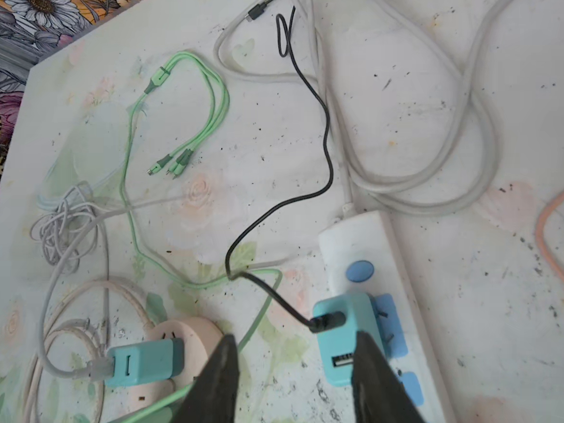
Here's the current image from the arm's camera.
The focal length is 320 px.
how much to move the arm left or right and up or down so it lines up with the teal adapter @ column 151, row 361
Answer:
108 mm left, 150 mm down.
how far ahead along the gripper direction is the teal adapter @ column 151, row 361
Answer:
99 mm.
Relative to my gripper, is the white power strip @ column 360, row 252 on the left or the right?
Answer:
Right.
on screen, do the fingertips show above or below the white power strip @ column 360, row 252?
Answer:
Below.
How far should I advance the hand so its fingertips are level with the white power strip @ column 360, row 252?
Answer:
114 mm.
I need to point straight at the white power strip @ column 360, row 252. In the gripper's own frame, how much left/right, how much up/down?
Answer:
47 mm right, 64 mm down.
